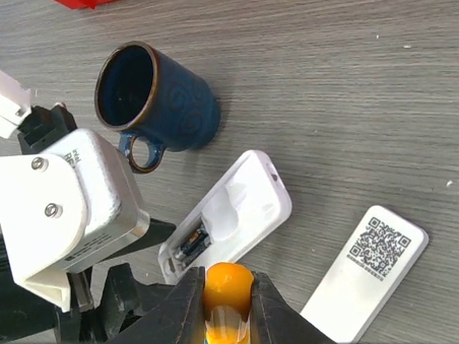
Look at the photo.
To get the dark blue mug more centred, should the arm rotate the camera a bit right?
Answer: no
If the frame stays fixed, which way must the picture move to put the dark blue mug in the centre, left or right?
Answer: right
